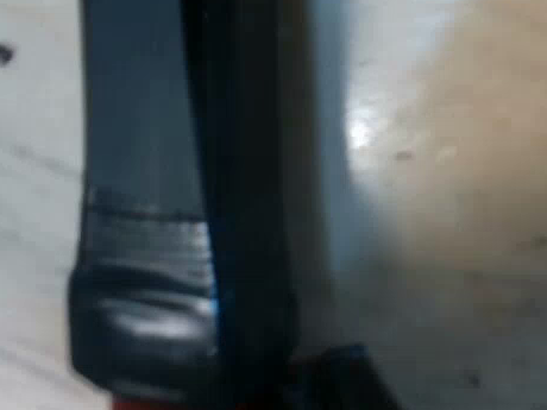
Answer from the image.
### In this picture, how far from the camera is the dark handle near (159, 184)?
0.087m.

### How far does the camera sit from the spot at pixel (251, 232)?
0.093m.

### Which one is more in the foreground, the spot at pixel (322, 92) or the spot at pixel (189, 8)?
The spot at pixel (189, 8).

